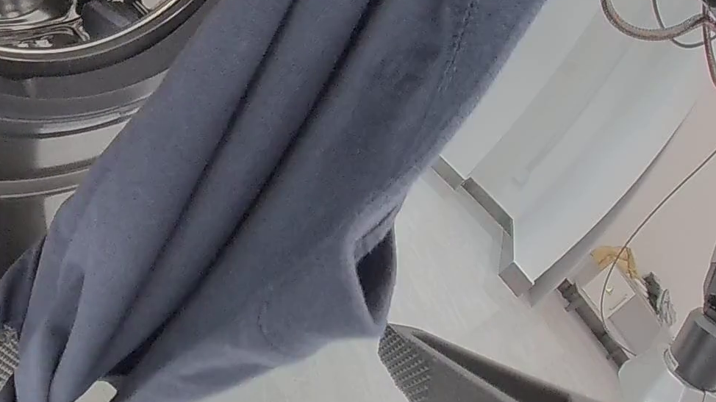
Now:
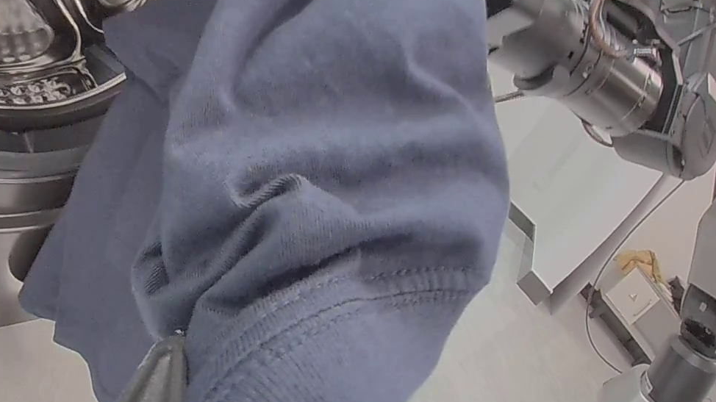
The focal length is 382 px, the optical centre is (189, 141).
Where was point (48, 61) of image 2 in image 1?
[40, 19]
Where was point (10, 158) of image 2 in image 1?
[11, 102]
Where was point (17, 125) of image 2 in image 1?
[16, 70]
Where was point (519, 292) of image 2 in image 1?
[501, 284]
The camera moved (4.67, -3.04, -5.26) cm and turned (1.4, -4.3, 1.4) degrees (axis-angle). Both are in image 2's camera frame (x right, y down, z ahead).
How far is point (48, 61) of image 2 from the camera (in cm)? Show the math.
Match in image 1: (40, 19)
Lens distortion: too large to triangulate
Estimated depth: about 56.7 cm
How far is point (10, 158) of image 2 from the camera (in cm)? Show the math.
Match in image 1: (11, 102)
Lens distortion: too large to triangulate
Estimated depth: about 29.8 cm
